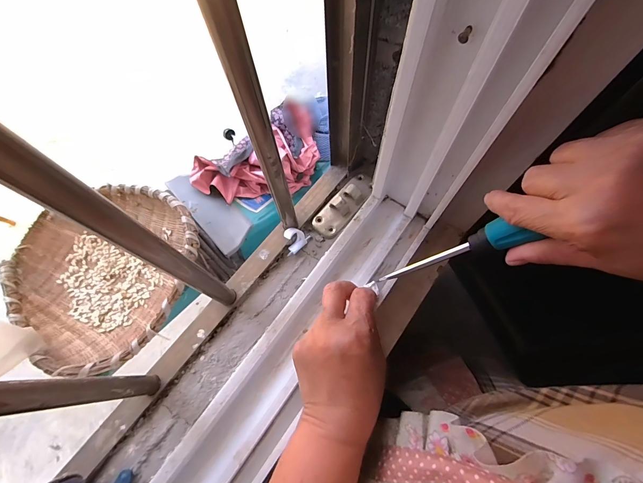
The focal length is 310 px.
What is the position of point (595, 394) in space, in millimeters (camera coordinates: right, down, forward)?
(208, 116, 240)

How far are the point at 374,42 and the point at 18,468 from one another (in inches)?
68.47

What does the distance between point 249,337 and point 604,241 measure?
31.0cm

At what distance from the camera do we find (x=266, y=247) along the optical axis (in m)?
0.38

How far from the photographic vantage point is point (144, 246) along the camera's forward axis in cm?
20.0

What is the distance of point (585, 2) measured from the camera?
134 mm

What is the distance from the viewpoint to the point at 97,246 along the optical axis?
0.76 meters

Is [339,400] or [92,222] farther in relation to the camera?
[339,400]

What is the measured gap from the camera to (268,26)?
0.82 meters

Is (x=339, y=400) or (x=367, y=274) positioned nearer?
(x=339, y=400)

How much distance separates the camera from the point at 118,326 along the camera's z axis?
0.69 m

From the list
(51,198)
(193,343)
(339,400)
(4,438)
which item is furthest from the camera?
(4,438)

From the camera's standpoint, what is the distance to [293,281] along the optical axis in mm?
370

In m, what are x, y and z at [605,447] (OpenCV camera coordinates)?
(0.175, 0.127, 0.196)

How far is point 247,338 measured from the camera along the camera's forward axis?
346mm

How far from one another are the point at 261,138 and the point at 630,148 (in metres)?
0.22

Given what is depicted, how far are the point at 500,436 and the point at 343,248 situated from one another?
21.3 cm

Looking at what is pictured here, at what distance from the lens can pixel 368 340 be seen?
255mm

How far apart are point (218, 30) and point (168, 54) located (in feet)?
2.85

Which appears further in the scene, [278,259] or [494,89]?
[278,259]

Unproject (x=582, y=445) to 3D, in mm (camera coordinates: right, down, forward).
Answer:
(167, 130, 203)

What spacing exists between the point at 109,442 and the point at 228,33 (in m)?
0.37

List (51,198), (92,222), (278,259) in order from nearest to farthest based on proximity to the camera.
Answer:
(51,198)
(92,222)
(278,259)
